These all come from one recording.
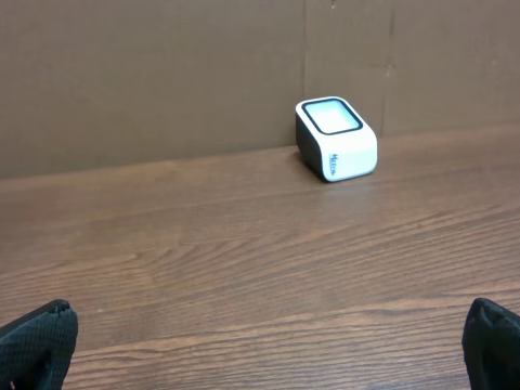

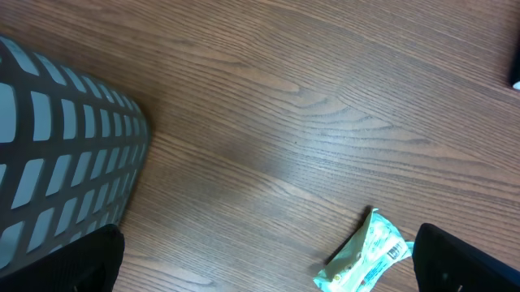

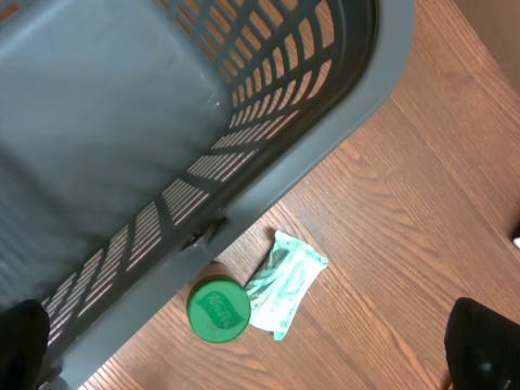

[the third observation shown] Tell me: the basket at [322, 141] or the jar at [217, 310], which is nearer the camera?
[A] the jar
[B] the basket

[B] the basket

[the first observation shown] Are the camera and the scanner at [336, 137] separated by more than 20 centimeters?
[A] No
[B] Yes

[B] Yes

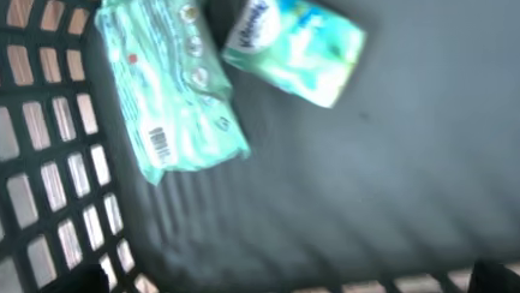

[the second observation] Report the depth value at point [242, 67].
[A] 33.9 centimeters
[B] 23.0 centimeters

[A] 33.9 centimeters

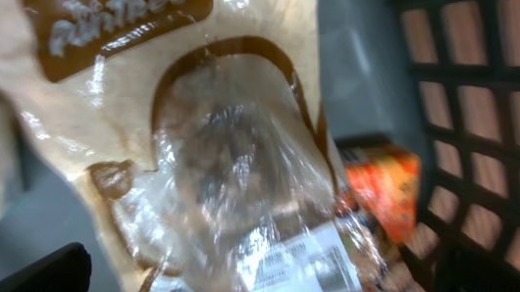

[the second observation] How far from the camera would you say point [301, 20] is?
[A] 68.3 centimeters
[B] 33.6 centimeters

[B] 33.6 centimeters

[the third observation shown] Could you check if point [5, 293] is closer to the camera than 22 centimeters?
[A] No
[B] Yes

[A] No

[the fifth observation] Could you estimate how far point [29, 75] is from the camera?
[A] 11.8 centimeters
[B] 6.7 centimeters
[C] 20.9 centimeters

[A] 11.8 centimeters

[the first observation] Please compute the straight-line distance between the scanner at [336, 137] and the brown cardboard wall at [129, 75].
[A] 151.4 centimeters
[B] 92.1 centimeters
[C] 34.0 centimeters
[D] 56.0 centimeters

[C] 34.0 centimeters

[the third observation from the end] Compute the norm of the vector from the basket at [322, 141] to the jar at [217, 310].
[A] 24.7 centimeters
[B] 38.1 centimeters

[A] 24.7 centimeters

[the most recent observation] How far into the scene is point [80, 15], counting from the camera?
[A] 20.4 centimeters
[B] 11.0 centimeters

[B] 11.0 centimeters

